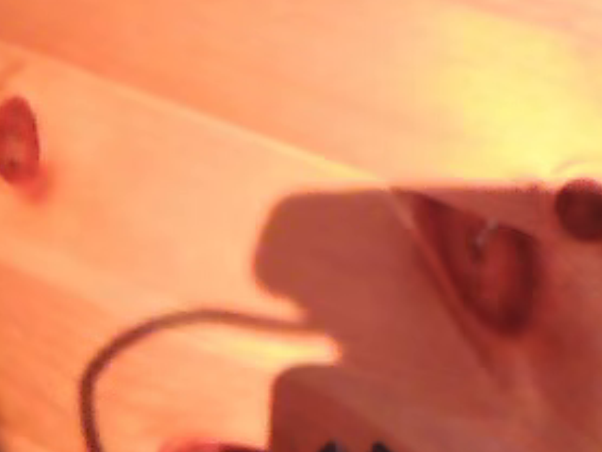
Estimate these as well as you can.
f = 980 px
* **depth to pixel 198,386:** 9.5 in
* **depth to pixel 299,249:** 9.5 in
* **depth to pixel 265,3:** 10.2 in
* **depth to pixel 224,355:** 9.5 in
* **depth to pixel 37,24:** 10.9 in
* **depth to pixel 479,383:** 8.8 in
